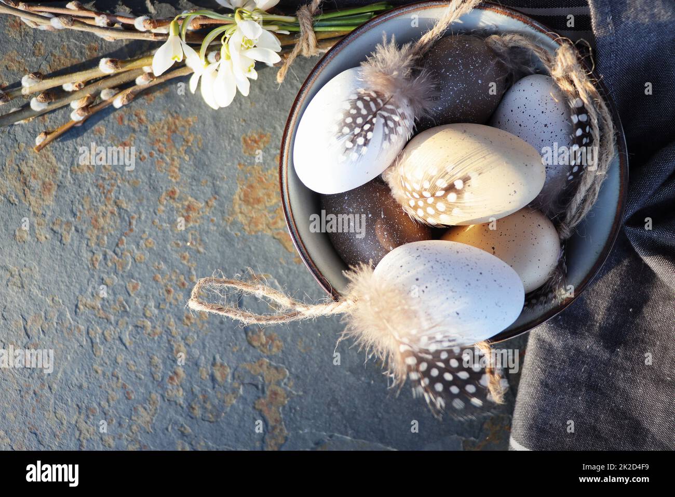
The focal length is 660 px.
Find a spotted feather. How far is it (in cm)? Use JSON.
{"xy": [450, 380], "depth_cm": 24.1}
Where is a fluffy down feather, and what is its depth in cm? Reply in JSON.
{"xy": [417, 350], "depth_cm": 23.7}
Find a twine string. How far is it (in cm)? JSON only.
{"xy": [595, 112], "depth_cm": 23.9}
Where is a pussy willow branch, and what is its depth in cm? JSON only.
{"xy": [141, 89], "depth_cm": 30.1}
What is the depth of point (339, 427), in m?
0.321
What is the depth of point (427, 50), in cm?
25.6
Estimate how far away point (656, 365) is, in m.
0.289
